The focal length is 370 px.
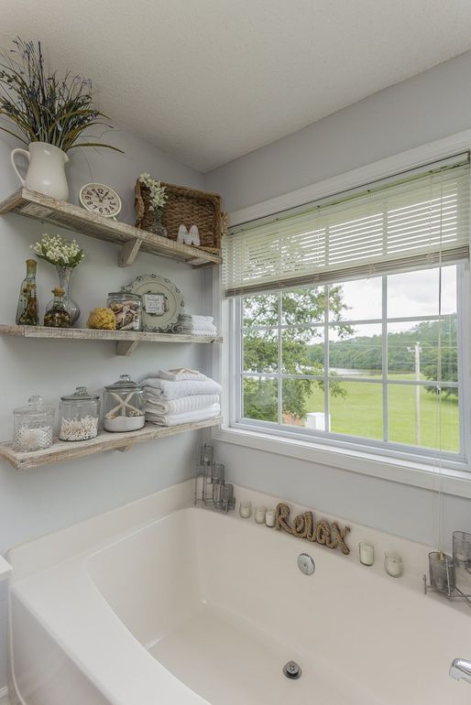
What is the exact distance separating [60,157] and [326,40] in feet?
3.40

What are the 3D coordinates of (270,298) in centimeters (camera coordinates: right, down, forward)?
(20, -31, 208)

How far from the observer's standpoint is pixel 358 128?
159cm

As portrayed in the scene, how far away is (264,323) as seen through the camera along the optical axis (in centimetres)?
210

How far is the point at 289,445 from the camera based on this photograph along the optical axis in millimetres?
1780

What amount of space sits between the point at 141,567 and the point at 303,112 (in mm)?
2192

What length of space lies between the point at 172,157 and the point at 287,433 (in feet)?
5.29

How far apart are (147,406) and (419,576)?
131 cm

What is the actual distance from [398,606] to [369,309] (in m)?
1.17

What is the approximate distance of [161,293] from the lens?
184 cm

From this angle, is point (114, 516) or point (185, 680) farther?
point (114, 516)

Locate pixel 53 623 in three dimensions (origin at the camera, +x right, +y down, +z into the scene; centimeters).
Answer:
(-56, 84, 114)

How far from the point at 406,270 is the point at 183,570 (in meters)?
1.74

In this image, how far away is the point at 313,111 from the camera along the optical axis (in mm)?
1655

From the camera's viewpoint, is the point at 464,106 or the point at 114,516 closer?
the point at 464,106

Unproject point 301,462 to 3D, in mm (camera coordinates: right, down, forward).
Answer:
(315, 523, 1745)

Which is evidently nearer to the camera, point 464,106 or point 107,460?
point 464,106

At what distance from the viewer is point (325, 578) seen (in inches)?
60.2

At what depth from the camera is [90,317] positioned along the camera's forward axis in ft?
4.84

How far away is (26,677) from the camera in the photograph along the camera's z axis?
1244 mm

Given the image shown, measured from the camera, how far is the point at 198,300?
2182 millimetres
